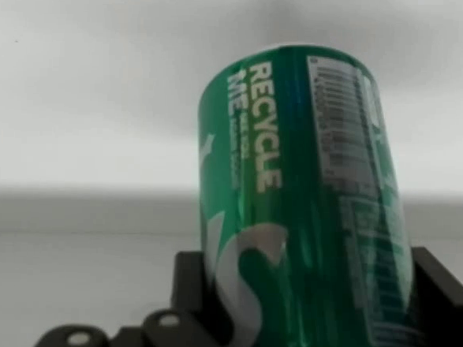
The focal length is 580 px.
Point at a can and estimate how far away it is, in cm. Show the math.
Pixel: (302, 169)
Opposite edges: (201, 241), (402, 216)
Apparent span = √((402 - 201)² + (241 - 216)²) = 203 px
Real span ≈ 5.3 cm
Distance from the camera = focal length · real span / apparent span = 580 · 5.3 / 203 = 15.1 cm
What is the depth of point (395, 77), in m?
0.294
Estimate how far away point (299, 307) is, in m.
0.130
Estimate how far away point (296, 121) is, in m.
0.152
